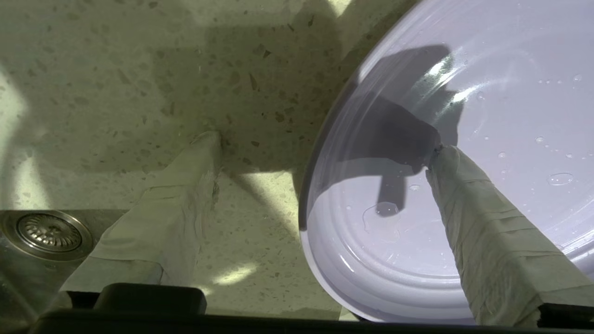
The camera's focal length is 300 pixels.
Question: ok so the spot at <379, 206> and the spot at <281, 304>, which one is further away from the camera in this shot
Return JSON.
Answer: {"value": "spot at <281, 304>"}

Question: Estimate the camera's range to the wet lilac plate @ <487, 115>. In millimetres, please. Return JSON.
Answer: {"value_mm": 126}

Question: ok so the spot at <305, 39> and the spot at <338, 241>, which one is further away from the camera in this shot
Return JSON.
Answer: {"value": "spot at <338, 241>"}

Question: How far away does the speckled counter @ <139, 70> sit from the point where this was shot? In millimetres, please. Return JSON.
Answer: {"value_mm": 108}

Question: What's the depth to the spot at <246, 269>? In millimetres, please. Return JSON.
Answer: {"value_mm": 179}

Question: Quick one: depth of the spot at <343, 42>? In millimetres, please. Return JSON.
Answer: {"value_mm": 109}

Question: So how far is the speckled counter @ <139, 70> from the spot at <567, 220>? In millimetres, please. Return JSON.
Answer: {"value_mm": 220}

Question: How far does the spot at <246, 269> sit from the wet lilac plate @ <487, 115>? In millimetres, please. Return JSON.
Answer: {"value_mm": 148}

